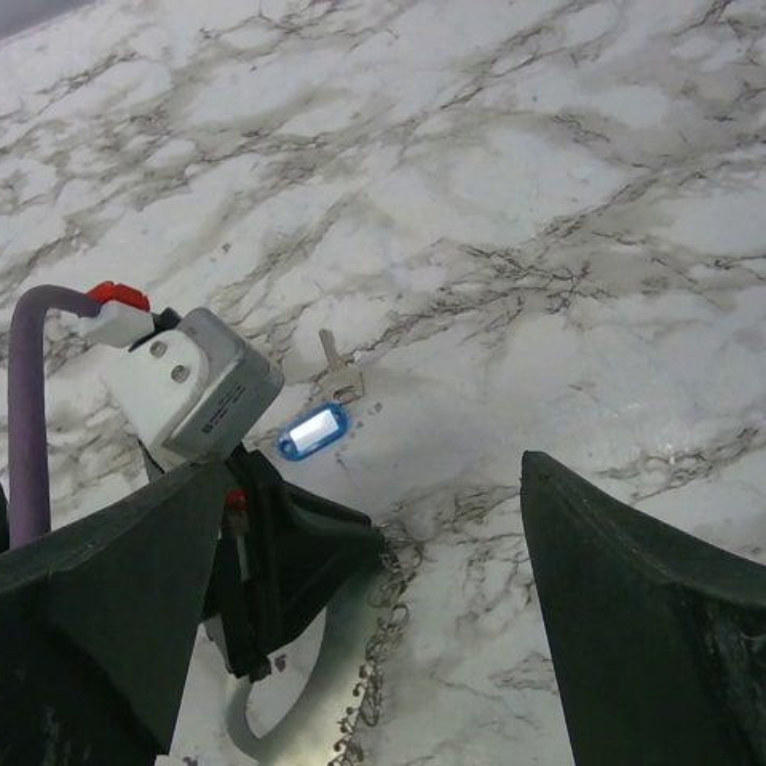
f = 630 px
Question: can u tell if the silver key is left or right of gripper
Answer in a sentence.
Answer: Relative to the gripper, the silver key is on the left.

Question: Hey, is the blue tag within 44 centimetres of your fingertips right now? Yes or no?
Answer: Yes

Question: Estimate depth: the silver key. Report lengths in centimetres. Answer in a sentence.
Answer: The silver key lies at roughly 39.1 centimetres from the camera.

